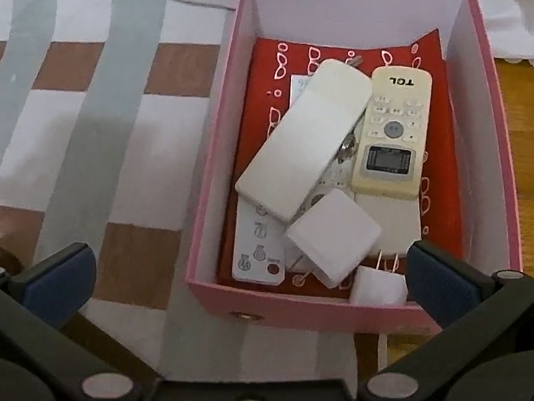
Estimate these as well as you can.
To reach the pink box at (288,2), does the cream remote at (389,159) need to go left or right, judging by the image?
left

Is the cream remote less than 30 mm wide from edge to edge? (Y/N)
N

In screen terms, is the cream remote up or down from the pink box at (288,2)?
down

